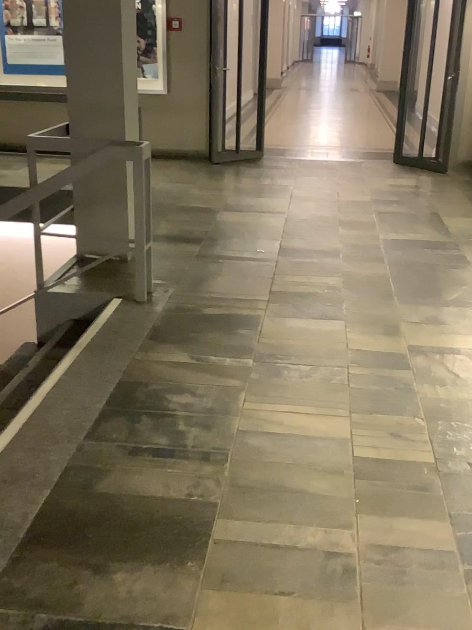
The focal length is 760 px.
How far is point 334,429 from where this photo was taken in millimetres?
3086

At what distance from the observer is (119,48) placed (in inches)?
188

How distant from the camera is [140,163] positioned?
14.6 ft

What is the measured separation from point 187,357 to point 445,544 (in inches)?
66.3

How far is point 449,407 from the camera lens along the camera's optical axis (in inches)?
129

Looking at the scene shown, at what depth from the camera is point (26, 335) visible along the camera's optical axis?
4.62m

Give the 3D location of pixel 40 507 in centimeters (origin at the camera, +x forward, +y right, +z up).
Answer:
(253, -64, -63)

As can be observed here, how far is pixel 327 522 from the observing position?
8.20ft

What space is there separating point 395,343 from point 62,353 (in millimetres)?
1715

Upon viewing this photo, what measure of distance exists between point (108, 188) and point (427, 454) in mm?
2450

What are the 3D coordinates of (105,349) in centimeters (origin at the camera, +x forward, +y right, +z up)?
(378, -65, -17)

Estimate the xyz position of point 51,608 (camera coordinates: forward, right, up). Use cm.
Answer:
(210, -50, -80)

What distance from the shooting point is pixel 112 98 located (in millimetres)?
4827

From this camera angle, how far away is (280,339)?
3954 mm

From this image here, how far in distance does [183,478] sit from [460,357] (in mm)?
1719

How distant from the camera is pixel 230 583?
7.27ft
